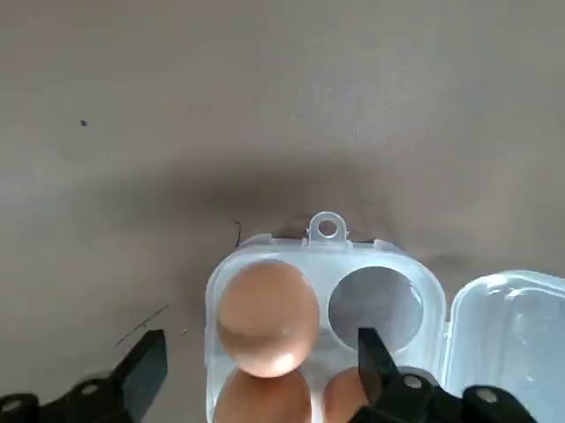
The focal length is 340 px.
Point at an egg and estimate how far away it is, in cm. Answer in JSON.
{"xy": [267, 307], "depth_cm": 13.1}
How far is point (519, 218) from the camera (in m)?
0.163
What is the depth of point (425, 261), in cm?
17.0
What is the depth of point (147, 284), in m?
0.181
